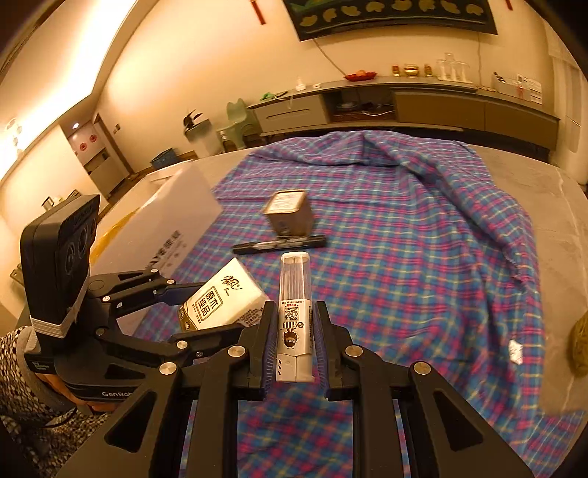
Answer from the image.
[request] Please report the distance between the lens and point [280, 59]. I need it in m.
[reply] Approx. 1.371 m.
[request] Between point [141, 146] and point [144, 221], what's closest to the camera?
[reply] Point [144, 221].
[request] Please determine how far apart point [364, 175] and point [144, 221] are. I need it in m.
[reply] Approx. 0.350 m.
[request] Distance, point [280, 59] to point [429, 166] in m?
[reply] Approx. 1.859 m.
